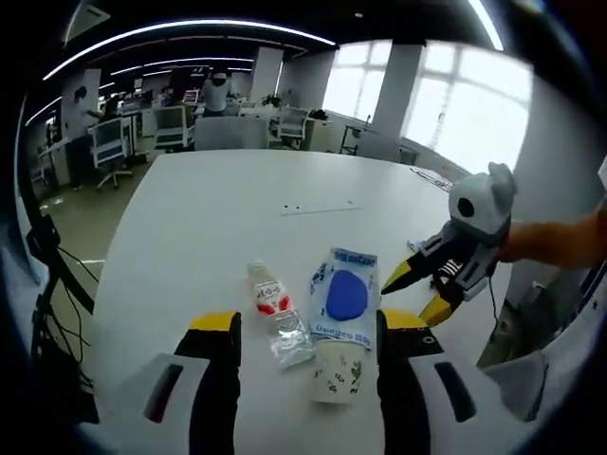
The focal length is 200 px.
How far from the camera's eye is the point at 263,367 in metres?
0.21

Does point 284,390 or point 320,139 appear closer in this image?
point 284,390

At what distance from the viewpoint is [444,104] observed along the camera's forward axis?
71.27 inches

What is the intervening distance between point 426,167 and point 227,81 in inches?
108.80

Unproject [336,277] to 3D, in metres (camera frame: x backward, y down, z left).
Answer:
(-0.366, 0.098, -0.051)

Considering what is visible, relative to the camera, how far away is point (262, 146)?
1.08m

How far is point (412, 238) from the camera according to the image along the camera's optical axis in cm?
55.7

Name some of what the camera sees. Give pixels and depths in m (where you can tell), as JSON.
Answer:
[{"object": "clear bottle", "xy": [276, 314]}, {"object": "paper cup", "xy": [334, 372], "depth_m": 0.178}]

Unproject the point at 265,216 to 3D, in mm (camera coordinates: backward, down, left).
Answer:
(-493, -22, 111)

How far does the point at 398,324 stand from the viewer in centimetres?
8.5

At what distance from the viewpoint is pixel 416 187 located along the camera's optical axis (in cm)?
104.1

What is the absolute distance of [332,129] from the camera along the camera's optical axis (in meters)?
3.29

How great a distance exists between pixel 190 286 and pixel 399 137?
10.063ft

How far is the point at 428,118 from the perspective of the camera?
6.863 ft

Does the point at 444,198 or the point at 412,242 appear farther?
the point at 444,198

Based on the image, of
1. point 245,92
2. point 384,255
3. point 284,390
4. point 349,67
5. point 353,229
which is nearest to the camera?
point 284,390

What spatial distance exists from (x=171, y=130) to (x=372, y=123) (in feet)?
9.94

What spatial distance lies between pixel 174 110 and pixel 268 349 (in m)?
2.70
